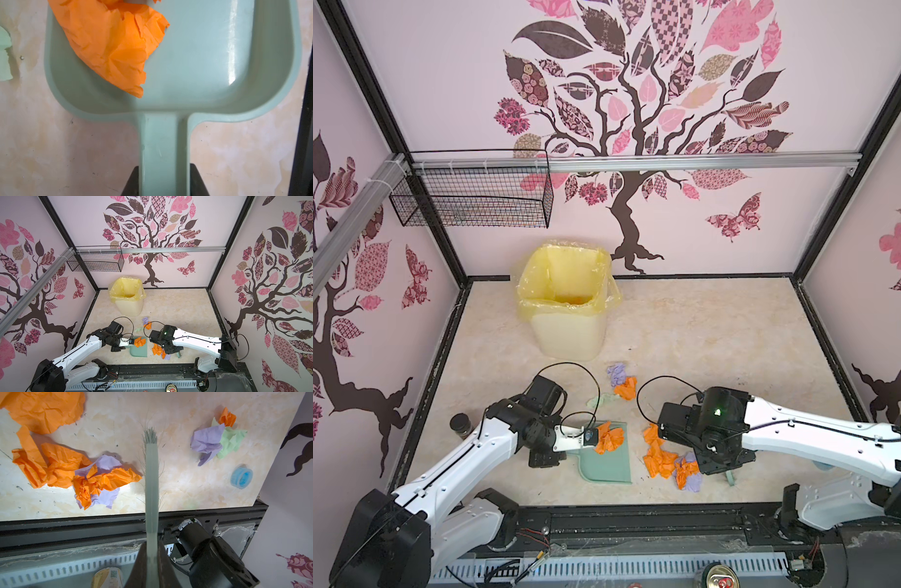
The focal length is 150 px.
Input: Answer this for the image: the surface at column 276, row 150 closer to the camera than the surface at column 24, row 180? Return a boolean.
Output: true
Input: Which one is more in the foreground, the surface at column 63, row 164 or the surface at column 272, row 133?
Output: the surface at column 272, row 133
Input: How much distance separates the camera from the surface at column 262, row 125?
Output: 12.3 cm
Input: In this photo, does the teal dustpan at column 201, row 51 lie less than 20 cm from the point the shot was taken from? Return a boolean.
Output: true
